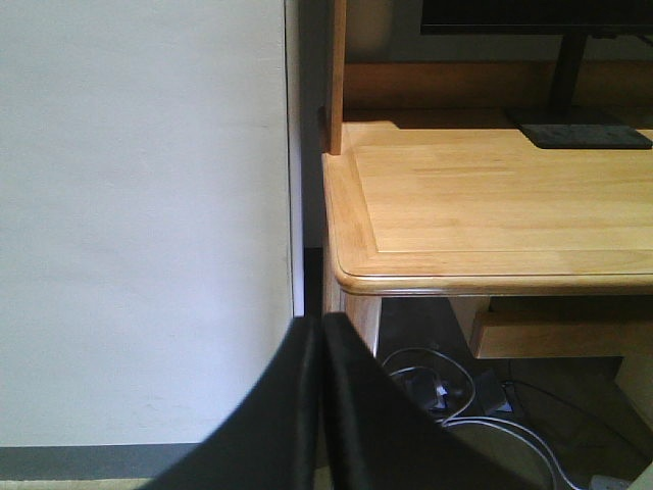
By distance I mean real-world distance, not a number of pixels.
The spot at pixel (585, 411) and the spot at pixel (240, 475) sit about 140.1 centimetres from each other.
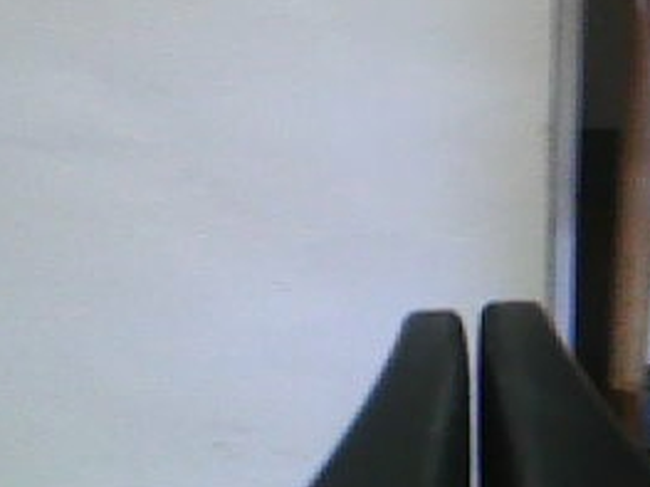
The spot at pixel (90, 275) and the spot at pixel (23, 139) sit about 12.9 centimetres from each other.
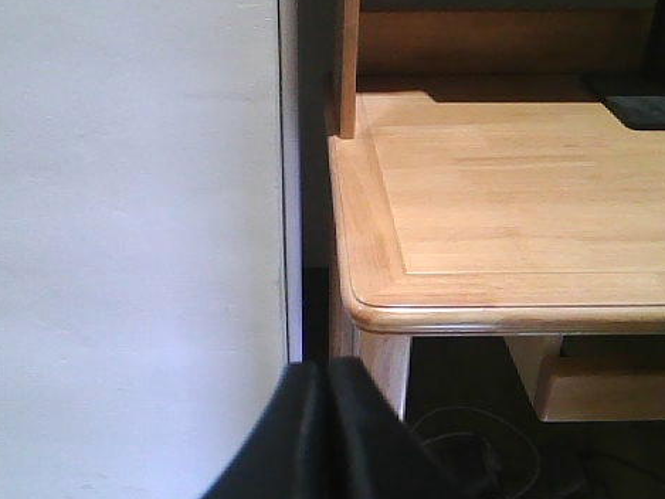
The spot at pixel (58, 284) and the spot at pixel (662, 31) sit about 74.2 centimetres from each other.
